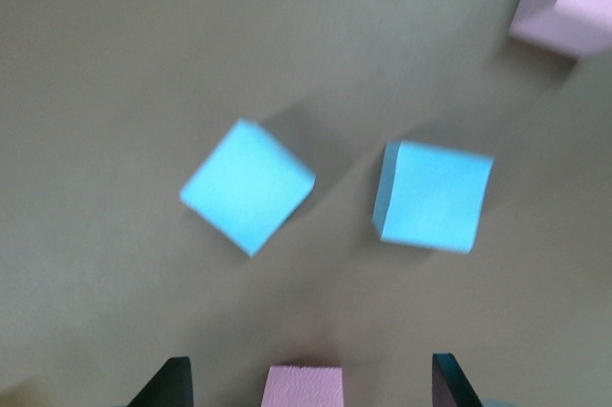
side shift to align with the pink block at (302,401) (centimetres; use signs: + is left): 1.5
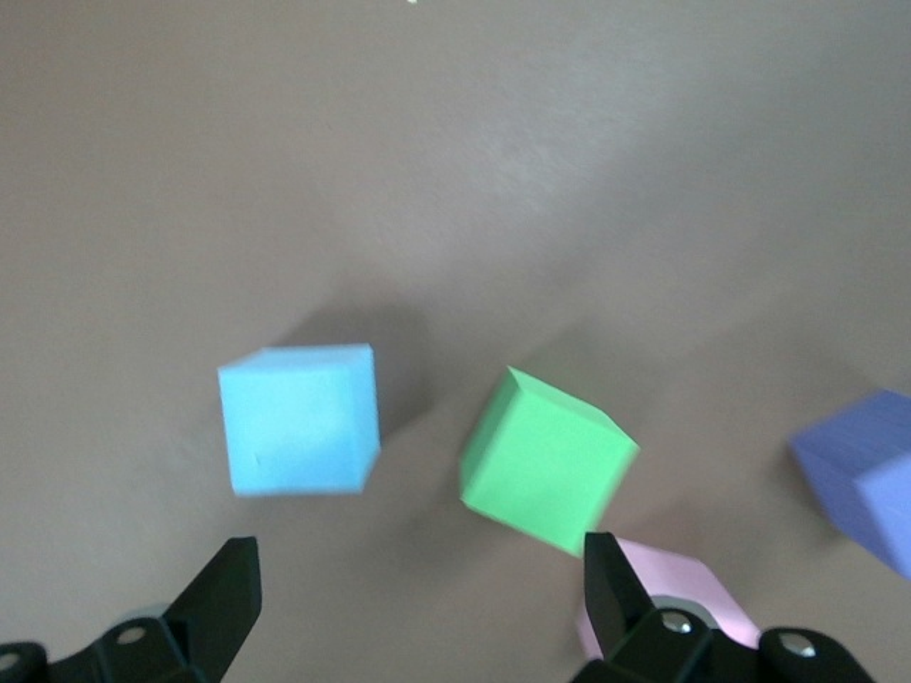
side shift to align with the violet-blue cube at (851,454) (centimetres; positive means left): -21.0
